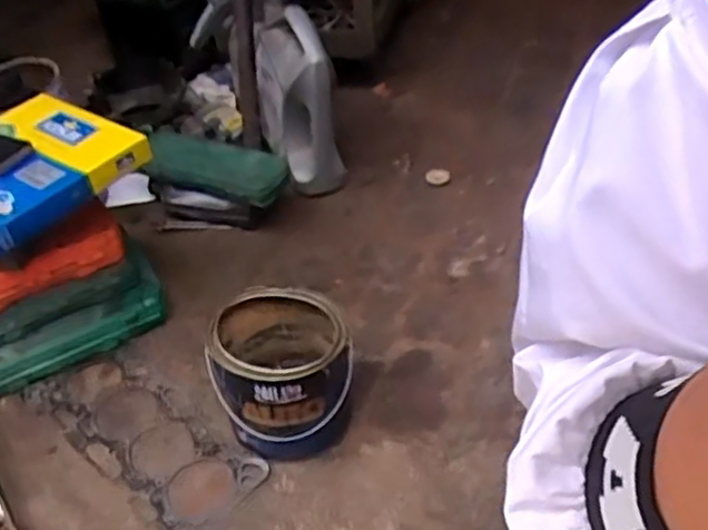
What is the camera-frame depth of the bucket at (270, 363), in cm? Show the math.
Edges: (279, 287), (279, 460)
True size across the view: about 20.7 cm
Size in the image = 460 - 287 = 173 px
Focal length: about 730 px
Distance from the camera = focal length * true size / size in the image = 730 * 20.7 / 173 = 87.3 cm
